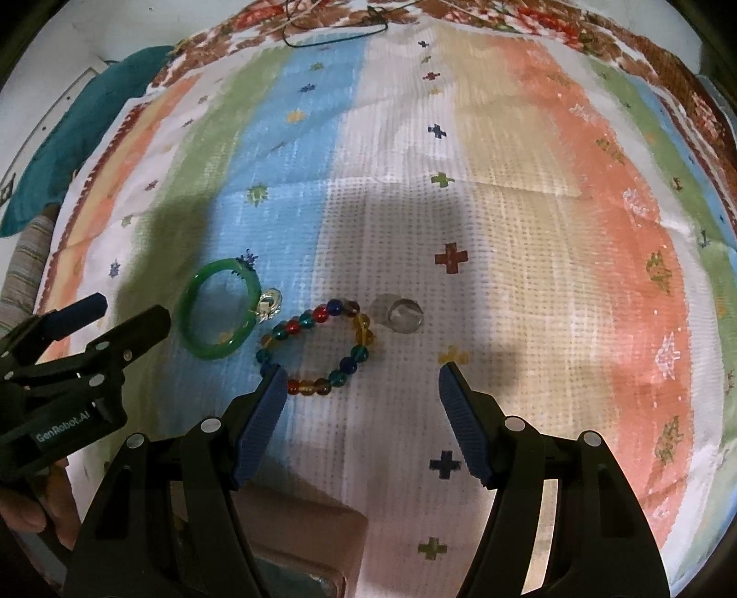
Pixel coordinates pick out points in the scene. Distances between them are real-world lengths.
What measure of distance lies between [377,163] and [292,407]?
0.18 metres

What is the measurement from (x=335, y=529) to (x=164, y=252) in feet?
0.84

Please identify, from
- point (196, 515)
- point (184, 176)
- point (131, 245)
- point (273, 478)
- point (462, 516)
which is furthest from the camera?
point (184, 176)

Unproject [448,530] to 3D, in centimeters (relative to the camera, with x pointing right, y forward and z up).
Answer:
(4.5, 11.3, -12.7)

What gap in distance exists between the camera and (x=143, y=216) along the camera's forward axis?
23.1cm

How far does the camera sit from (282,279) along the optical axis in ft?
0.59

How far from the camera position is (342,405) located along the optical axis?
0.15 meters

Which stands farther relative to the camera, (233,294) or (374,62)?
(374,62)

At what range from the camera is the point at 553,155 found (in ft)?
0.59

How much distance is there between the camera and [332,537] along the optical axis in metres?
0.12

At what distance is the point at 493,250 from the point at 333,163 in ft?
0.44

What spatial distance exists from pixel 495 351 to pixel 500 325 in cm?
1.5

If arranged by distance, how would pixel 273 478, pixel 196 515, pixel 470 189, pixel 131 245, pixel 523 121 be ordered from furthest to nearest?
pixel 131 245 → pixel 523 121 → pixel 470 189 → pixel 273 478 → pixel 196 515

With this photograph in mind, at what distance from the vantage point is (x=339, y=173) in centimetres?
19.8

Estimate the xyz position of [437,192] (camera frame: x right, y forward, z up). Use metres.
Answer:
(0.047, 0.178, 0.073)

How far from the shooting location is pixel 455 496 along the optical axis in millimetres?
120

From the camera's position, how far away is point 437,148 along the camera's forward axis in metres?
0.19

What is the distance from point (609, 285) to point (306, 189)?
230mm

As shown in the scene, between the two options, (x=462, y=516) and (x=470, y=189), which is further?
(x=470, y=189)

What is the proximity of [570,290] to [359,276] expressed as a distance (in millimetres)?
135

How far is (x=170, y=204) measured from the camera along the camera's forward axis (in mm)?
229

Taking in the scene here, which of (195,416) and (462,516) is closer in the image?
(462,516)

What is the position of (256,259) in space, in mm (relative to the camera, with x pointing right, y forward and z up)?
(-78, 188, 29)
